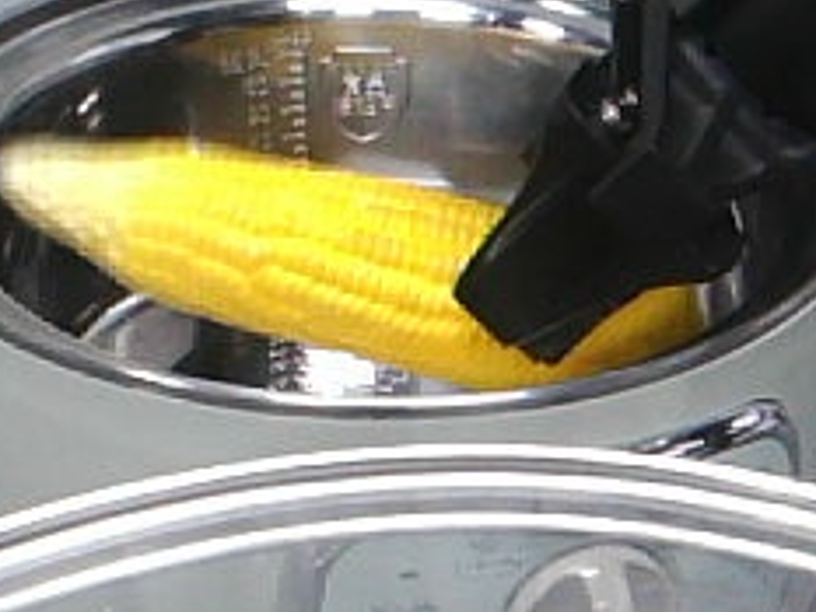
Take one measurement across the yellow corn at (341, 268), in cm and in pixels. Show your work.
True span ≈ 4.5 cm
Edge pixels: (322, 348), (364, 174)
Span in pixels = sqrt((364 - 322)^2 + (348 - 174)^2) = 179 px
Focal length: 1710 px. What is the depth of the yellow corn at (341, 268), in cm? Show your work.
Distance from the camera = focal length * true span / span in pixels = 1710 * 4.5 / 179 = 43.0 cm
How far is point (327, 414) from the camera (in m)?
0.329
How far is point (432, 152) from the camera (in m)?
0.527
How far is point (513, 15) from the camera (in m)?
0.505
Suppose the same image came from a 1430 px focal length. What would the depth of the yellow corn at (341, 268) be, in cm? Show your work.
Distance from the camera = focal length * true span / span in pixels = 1430 * 4.5 / 179 = 35.9 cm
